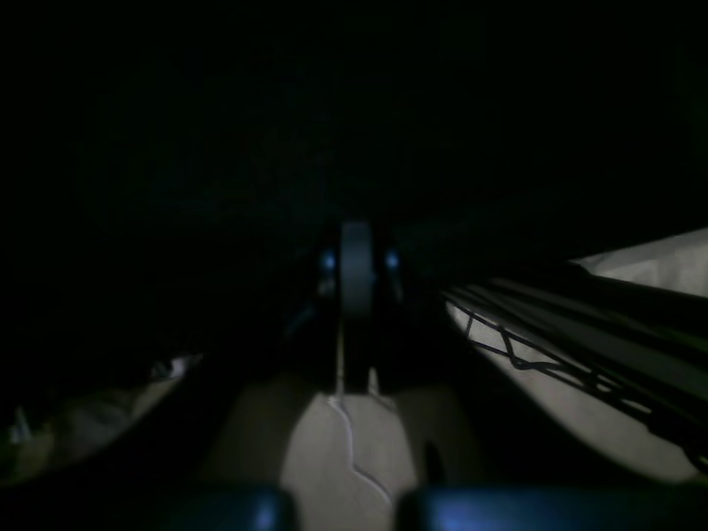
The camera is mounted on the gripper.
**Question:** Depth of the spot at pixel (423, 225) from the viewer (centimetres)?
**Answer:** 13.7

**Question:** How much distance separates the camera from the spot at pixel (352, 168) (centimetres)?
**Answer:** 13.3

**Question:** Say the depth of the spot at pixel (354, 189). I need it in centimetres.
**Answer:** 13.4

**Question:** The spot at pixel (156, 127) is how far from the camera (centimetres)?
**Answer:** 12.3

**Question:** Length of the straight line joining the spot at pixel (156, 127) and the spot at pixel (352, 168) (centimetres)?
**Answer:** 6.2

